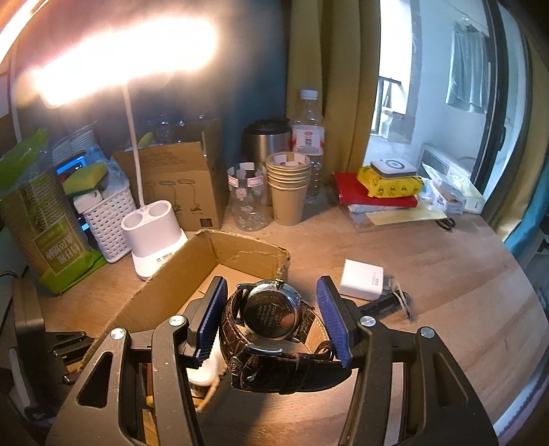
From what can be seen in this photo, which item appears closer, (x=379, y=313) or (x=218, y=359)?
(x=218, y=359)

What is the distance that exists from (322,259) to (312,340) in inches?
9.16

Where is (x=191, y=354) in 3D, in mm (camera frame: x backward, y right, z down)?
(-60, -28, 45)

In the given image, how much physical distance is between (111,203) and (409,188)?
1.793 ft

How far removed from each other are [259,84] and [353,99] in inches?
7.31

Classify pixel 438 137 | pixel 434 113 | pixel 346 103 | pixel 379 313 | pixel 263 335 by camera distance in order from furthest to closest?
pixel 438 137 > pixel 434 113 > pixel 346 103 > pixel 379 313 > pixel 263 335

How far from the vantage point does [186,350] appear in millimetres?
62

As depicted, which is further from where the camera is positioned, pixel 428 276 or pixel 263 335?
pixel 428 276

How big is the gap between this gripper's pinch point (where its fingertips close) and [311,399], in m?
0.15

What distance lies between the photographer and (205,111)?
332 mm

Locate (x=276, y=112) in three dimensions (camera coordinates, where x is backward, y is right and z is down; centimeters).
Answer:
(-36.9, 1.0, -21.6)

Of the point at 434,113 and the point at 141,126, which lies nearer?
the point at 141,126

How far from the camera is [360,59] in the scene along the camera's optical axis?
0.28 meters

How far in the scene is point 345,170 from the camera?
1.536 ft

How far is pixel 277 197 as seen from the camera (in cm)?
34.7

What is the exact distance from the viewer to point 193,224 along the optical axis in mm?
366

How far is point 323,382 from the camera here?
2.66 inches

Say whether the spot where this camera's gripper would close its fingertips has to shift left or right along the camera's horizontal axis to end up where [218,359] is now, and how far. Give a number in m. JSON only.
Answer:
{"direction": "left", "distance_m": 0.040}

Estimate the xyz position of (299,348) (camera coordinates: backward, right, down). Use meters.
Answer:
(-0.209, 0.032, 0.140)

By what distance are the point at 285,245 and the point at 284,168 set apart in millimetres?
123

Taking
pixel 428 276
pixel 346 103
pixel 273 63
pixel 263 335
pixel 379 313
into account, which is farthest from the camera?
pixel 346 103

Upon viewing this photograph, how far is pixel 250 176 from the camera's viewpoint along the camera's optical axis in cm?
31.5

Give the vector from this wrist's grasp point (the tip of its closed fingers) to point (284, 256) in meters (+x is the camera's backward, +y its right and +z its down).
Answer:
(-0.105, 0.014, -0.001)

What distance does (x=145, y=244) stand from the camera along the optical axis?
29.4 centimetres

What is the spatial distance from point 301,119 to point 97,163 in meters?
0.36

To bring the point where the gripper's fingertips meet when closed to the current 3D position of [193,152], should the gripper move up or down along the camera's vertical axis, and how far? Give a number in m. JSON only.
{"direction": "up", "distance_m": 0.135}

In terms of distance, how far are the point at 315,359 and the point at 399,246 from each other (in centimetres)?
33.1
